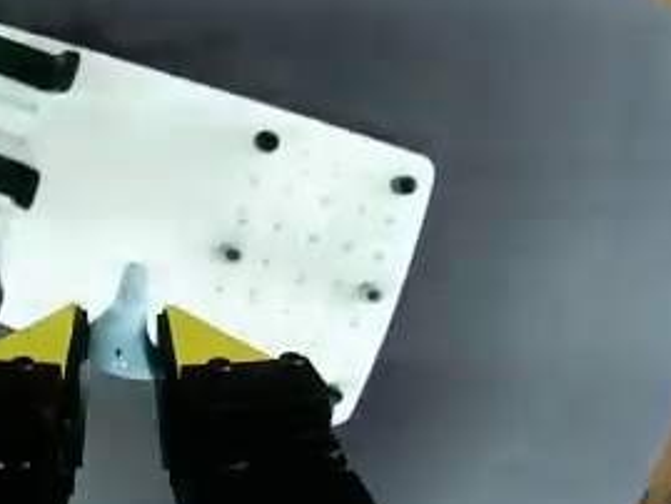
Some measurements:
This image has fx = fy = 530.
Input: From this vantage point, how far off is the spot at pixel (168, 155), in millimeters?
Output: Looks like 258 mm.
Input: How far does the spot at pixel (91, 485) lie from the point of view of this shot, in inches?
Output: It's 10.8 in away.
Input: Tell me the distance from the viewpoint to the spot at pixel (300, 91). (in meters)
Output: I'd estimate 0.280 m.
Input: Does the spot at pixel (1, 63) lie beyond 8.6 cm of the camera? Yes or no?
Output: Yes.
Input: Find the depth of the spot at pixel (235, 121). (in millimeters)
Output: Looks like 266 mm.
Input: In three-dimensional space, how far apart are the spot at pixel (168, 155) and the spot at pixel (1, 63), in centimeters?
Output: Close to 10.0 cm.
